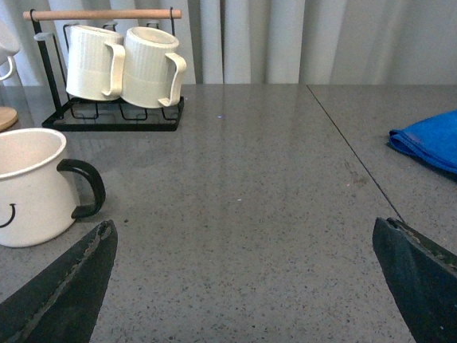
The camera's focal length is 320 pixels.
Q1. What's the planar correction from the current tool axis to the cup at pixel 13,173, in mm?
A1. 171 millimetres to the left / 74 millimetres down

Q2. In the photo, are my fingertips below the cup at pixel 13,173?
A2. yes

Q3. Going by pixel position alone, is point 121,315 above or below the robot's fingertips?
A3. below

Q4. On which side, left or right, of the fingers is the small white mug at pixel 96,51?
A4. left

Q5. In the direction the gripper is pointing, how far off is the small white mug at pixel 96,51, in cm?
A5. 39 centimetres

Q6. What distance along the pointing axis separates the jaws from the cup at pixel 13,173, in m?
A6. 0.14 metres

